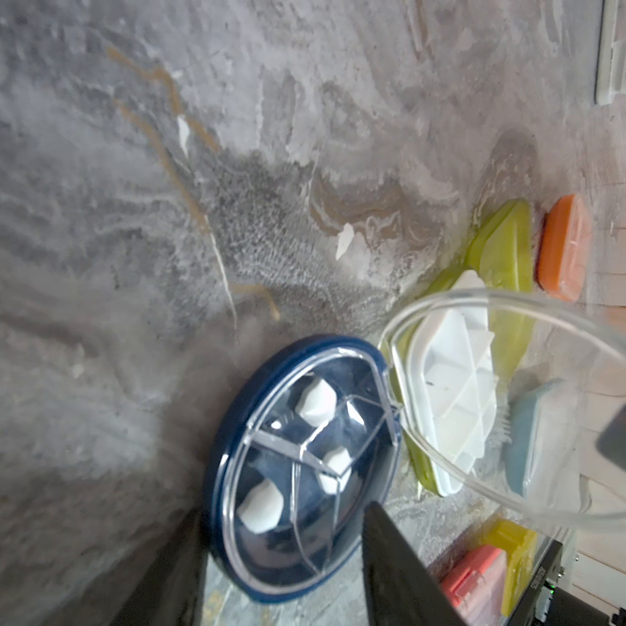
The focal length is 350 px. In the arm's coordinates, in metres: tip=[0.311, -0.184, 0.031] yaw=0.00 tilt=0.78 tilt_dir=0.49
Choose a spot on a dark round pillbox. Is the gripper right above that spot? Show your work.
Dark round pillbox: at (297, 477)
Spot straight below the gripper: (272, 508)
Gap right in the image ≈ 0.010 m
Gap up in the image ≈ 0.005 m
Image right, in the arm's axes = (cos(yaw), sin(yaw)) = (cos(0.00), sin(0.00)) = (1.000, 0.000)
Image up, in the arm's axes = (-sin(yaw), cos(yaw)) = (0.000, 1.000)
Move = gap right · image right + gap up · image up = 0.010 · (1.000, 0.000) + 0.005 · (0.000, 1.000) = (0.010, 0.005) m
New position = tip + move = (0.311, -0.184) + (0.010, 0.005) = (0.321, -0.179) m
Length of the move = √(0.010² + 0.005²) = 0.011 m
Lined up (within 0.02 m)? 0.011 < 0.02, so yes
